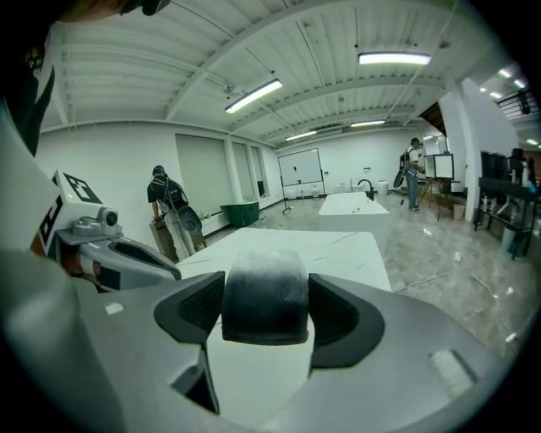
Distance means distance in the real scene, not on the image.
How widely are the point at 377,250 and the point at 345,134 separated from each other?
5.550 meters

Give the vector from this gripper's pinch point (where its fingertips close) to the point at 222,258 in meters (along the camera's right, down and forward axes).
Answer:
(-0.178, 0.132, 0.371)

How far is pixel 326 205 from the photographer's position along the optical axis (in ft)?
5.819

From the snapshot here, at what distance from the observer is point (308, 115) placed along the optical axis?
10.943 ft

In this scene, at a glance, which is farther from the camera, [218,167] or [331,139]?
[331,139]

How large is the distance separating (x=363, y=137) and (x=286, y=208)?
423.8 centimetres

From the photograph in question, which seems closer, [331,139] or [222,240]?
[222,240]

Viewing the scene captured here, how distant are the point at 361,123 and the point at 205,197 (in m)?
5.341

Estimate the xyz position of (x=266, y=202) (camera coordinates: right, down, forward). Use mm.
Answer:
(-88, -391, 5115)

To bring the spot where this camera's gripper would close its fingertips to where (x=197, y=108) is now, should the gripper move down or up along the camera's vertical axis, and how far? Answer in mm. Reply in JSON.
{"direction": "up", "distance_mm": 2274}

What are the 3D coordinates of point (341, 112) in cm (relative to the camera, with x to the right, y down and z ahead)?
(231.6, -318.6, 315.2)

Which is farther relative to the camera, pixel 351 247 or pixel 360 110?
pixel 360 110

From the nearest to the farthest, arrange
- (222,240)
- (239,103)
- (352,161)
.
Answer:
(222,240), (239,103), (352,161)

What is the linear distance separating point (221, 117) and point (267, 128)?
171.5 centimetres

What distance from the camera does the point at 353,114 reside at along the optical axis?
2971 mm

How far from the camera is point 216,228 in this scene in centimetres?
323.1

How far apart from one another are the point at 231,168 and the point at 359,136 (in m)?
5.031

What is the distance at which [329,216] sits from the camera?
1.373 metres

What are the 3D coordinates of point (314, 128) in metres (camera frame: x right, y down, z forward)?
(1.737, -3.236, 4.242)

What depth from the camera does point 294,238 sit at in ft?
1.798

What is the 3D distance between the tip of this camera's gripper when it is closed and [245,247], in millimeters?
461

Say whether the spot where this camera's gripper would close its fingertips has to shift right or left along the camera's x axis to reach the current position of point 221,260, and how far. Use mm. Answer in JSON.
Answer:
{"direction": "left", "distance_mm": 174}

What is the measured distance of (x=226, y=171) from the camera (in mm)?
3750

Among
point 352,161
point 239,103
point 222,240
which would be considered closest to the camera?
point 222,240

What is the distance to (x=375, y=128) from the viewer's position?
3.426 meters

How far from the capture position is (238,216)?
10.651ft

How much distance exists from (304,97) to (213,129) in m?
2.506
